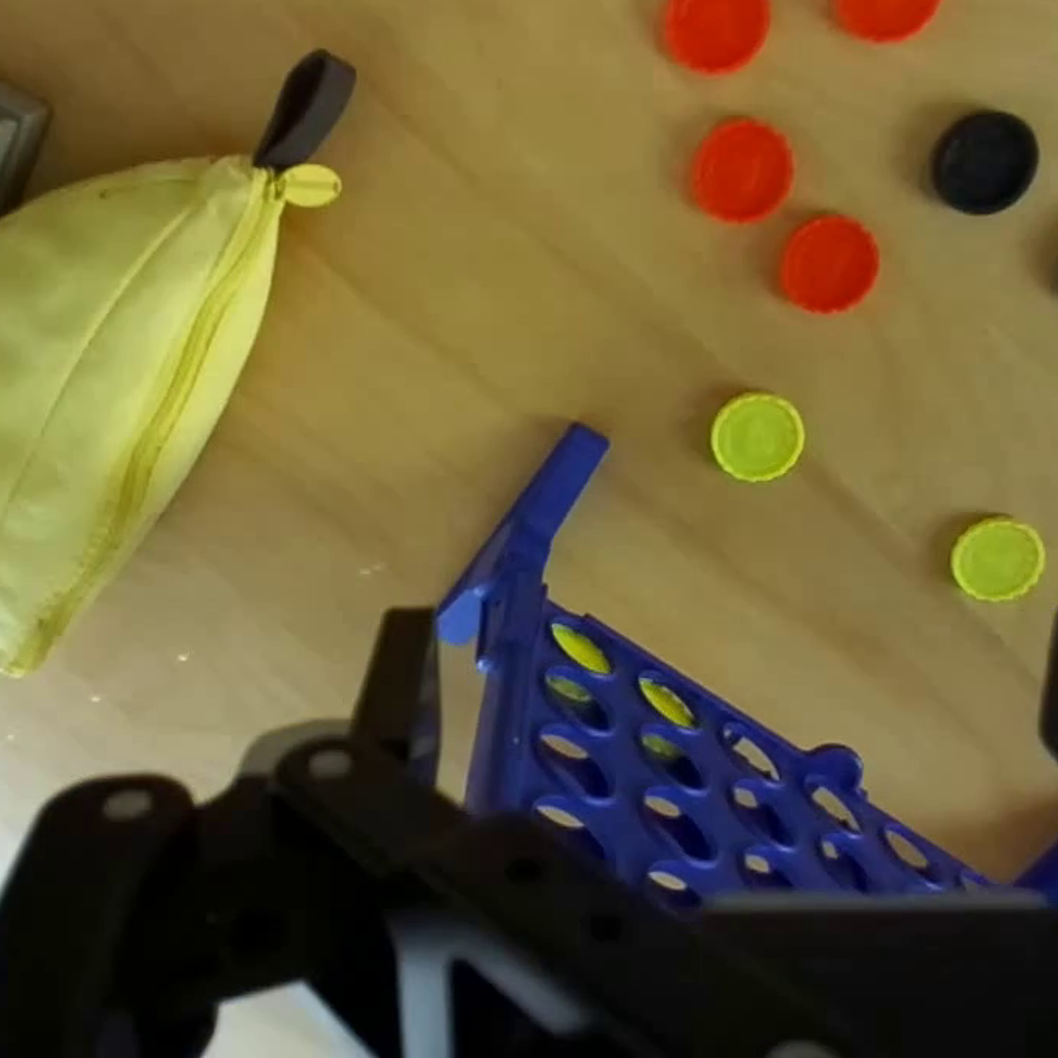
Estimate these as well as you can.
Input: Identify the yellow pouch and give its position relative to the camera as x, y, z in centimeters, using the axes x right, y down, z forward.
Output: (-13.9, -4.8, 35.0)
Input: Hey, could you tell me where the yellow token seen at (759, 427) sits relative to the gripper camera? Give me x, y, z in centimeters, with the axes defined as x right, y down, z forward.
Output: (7.7, -2.8, 39.4)
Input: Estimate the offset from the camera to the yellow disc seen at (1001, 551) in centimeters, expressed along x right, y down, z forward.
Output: (16.7, 1.6, 40.8)
